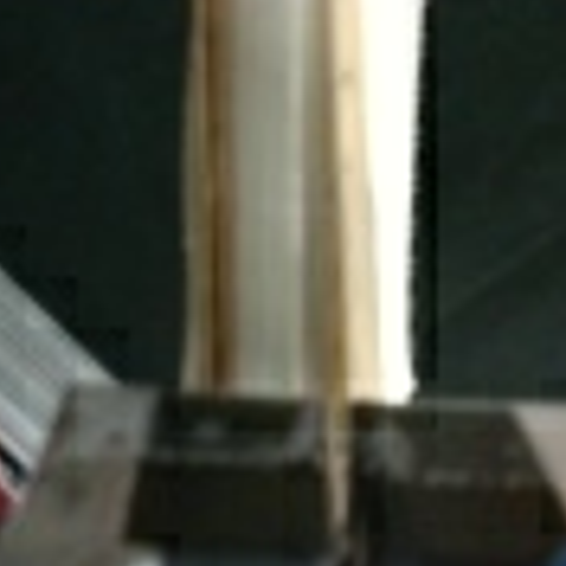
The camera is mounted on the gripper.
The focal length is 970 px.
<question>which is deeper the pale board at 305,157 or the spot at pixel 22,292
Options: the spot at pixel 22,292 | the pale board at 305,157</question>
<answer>the spot at pixel 22,292</answer>
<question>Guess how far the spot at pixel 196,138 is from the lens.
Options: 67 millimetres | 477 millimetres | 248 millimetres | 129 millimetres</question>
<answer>67 millimetres</answer>
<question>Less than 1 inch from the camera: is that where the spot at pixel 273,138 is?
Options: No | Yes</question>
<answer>No</answer>
